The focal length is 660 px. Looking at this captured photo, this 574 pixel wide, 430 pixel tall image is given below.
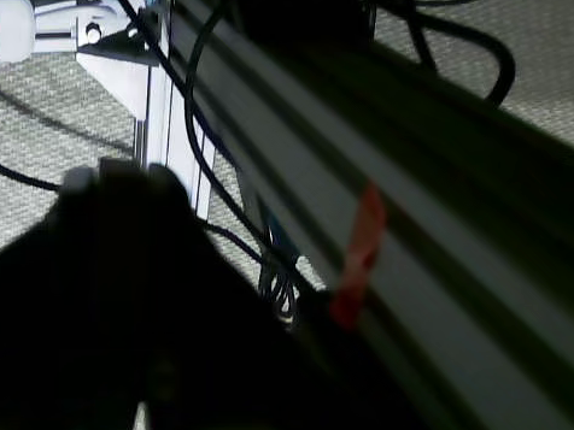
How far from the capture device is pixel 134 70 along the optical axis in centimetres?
46.2

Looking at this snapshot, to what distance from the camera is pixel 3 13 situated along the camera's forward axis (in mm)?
401

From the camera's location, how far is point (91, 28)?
43.3 cm

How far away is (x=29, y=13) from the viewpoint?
0.408m

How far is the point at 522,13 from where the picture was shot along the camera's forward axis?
626 millimetres

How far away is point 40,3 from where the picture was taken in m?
0.413

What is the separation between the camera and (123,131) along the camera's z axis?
51.8 cm

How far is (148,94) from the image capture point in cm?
47.7

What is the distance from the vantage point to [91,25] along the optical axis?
0.433 m
